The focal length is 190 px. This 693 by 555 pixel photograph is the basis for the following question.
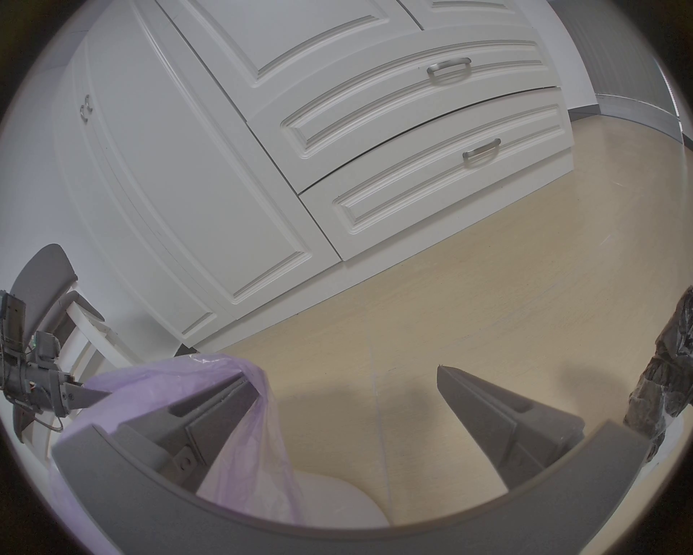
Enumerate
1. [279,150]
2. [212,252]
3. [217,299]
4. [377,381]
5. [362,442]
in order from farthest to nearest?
1. [217,299]
2. [212,252]
3. [279,150]
4. [377,381]
5. [362,442]

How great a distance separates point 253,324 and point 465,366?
1.946 ft

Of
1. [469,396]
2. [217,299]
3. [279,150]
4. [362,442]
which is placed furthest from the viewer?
[217,299]

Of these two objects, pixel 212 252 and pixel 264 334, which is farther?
pixel 264 334

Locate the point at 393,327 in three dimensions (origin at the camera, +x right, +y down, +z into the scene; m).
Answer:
(0.086, 0.088, 0.331)

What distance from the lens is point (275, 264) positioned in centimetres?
44.4

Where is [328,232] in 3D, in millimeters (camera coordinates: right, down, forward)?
(-40, -100, 403)

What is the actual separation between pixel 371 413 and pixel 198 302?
592mm

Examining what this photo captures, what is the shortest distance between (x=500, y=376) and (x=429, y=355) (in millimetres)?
103

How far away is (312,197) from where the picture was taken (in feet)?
1.18

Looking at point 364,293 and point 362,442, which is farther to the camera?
point 364,293

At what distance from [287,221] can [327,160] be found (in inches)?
5.97

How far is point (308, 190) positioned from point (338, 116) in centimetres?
15.3

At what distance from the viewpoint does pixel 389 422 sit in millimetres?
209

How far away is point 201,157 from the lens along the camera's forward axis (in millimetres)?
291

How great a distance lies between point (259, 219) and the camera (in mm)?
380

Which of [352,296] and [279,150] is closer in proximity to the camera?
[279,150]

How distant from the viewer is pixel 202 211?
0.36 meters

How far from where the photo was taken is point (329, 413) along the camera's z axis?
0.26 m

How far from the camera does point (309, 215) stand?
1.253 ft

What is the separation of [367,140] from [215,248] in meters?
0.43

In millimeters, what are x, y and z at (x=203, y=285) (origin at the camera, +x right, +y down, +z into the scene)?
(-422, 20, 469)

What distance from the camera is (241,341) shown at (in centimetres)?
61.1
